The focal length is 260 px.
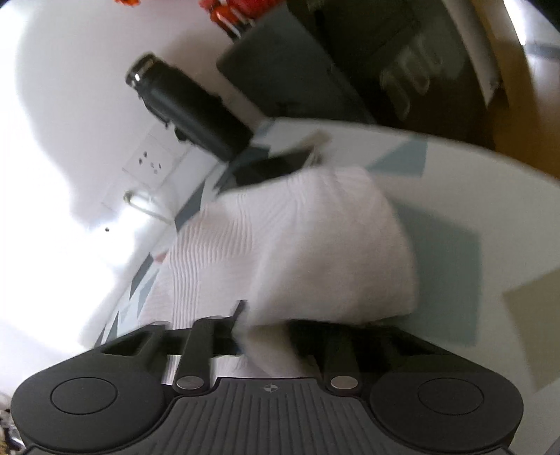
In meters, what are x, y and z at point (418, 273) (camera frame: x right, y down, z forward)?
(0.077, 0.014, 0.116)

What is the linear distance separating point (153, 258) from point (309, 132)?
381 mm

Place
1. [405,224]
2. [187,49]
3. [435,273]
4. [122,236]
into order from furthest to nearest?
[122,236] → [187,49] → [405,224] → [435,273]

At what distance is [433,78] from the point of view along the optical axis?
0.259m

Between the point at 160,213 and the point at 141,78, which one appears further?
the point at 160,213

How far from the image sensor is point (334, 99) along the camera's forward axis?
0.885ft

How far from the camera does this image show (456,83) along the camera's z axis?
0.918ft

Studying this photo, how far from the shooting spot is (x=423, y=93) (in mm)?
261

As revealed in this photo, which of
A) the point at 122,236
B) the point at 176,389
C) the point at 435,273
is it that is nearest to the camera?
the point at 176,389

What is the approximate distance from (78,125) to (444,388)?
1.969 feet

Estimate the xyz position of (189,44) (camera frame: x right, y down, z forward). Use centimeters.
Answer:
(-14.8, -39.3, 38.7)

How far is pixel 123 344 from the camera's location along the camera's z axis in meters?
0.071

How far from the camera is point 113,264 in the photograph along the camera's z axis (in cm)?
52.8

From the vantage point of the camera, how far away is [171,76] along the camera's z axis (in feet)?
1.114

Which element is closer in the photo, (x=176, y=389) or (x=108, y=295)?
(x=176, y=389)

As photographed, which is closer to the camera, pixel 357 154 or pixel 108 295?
pixel 357 154

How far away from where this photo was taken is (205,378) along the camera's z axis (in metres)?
0.058

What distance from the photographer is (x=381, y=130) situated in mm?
195

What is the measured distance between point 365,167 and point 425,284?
11.0 centimetres

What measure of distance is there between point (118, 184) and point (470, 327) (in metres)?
0.566

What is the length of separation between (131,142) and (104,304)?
0.395 meters

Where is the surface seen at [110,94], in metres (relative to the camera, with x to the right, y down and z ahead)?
(-0.302, -0.293, 0.381)

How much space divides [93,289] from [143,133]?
0.382 metres
